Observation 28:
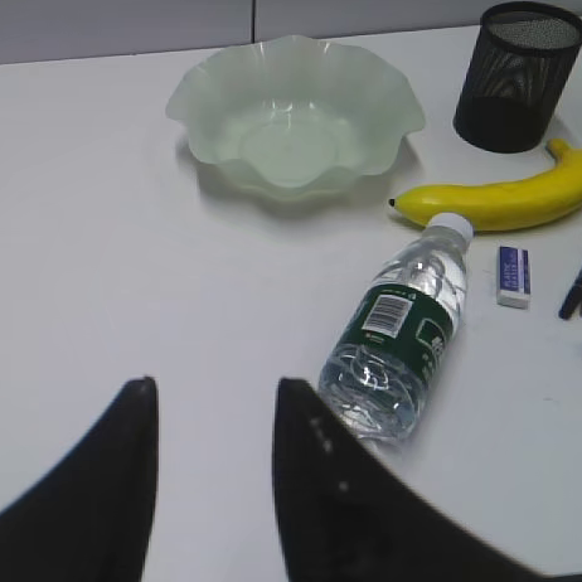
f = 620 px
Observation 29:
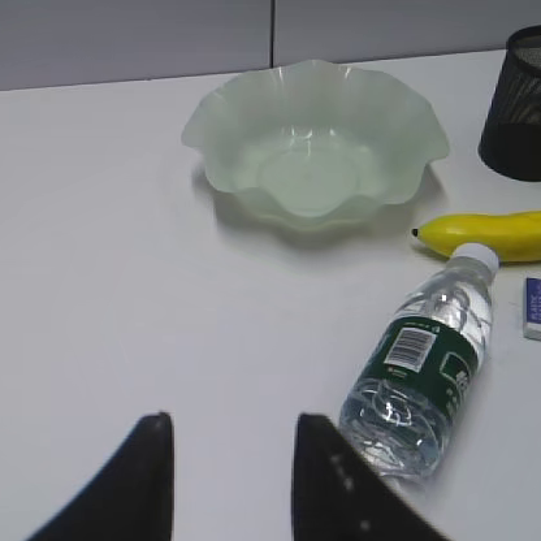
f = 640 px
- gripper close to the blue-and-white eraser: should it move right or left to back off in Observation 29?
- left
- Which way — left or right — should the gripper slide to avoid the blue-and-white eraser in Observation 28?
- left
